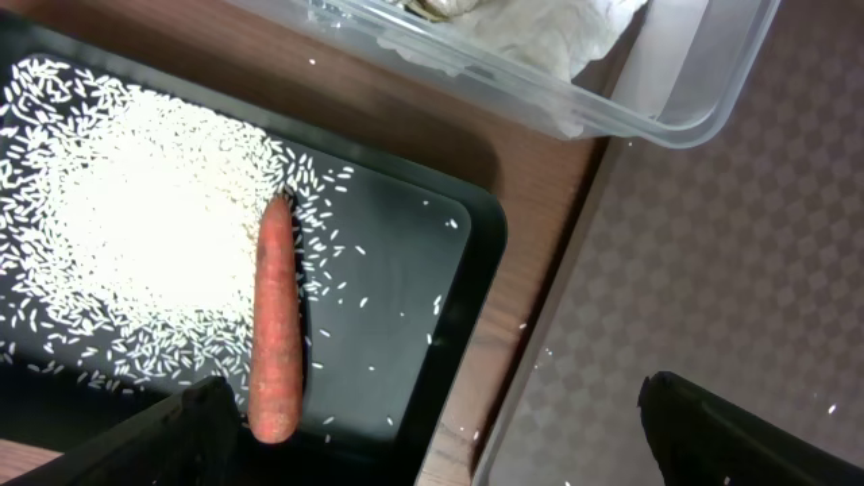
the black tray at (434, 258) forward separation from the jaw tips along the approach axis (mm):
154
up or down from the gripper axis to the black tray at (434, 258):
down
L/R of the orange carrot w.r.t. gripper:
left
